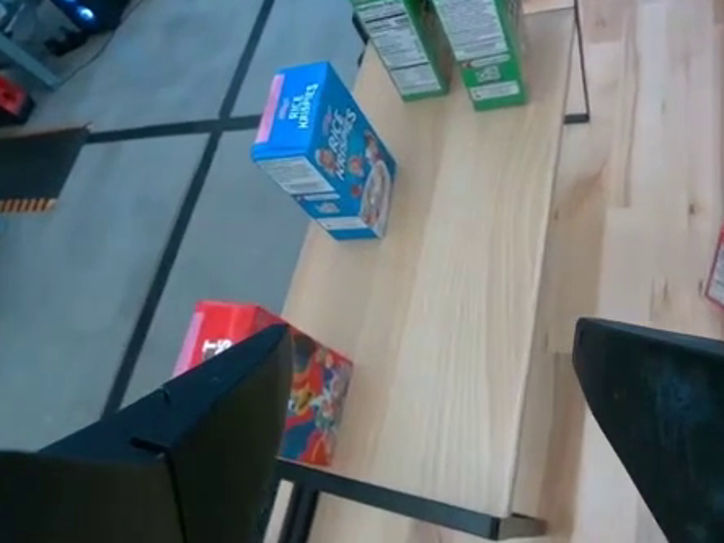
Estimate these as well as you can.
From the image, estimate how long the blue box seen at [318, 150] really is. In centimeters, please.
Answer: 13.6 cm
